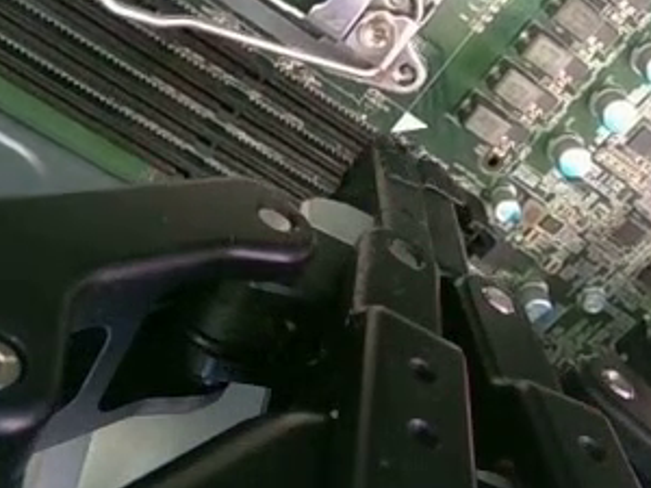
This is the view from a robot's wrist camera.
Camera-to-point (24, 100) range (cm)?
20.2
Estimate how far from the lens point (417, 257) is. Use cm.
12.2
Is point (643, 408) further away from the camera than point (513, 139)?
no
depth check: point (467, 280) vs point (35, 350), which is farther
point (467, 280)
Compute the depth of point (168, 352) in camera coordinates. Use cm.
10.6
